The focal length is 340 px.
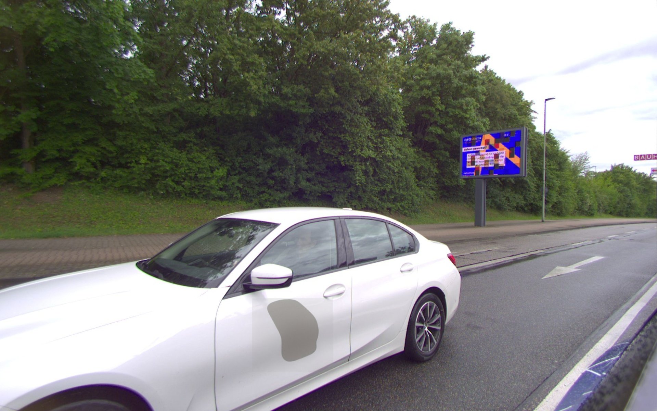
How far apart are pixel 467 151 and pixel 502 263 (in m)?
15.0

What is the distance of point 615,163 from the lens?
63.2 meters

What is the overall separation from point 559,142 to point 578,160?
996 cm

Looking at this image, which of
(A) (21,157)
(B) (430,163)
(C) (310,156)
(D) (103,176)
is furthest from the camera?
(B) (430,163)

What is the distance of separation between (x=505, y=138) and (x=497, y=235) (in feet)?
23.9

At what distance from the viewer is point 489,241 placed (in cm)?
1397

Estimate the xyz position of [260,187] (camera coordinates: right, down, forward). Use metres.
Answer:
(-3.35, -0.71, 17.92)

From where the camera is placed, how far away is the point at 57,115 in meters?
13.4

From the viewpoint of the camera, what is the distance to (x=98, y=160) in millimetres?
14492

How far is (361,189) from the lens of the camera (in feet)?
70.3

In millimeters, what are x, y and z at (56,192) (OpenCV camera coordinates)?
(-10889, -367, 13807)

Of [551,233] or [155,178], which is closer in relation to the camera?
[155,178]

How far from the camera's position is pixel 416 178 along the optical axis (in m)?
24.8

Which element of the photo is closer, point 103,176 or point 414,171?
point 103,176

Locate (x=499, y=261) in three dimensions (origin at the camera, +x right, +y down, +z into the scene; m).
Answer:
(4.66, 1.52, 9.04)

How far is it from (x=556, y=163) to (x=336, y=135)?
106 ft

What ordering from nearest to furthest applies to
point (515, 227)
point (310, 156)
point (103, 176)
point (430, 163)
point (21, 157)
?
point (21, 157) < point (103, 176) < point (310, 156) < point (515, 227) < point (430, 163)

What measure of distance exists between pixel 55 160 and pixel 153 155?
12.5 feet

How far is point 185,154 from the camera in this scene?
1568 centimetres

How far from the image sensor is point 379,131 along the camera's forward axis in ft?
64.5

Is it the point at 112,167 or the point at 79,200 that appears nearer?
the point at 79,200

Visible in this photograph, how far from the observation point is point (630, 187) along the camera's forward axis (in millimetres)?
60992

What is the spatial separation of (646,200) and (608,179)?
19987mm
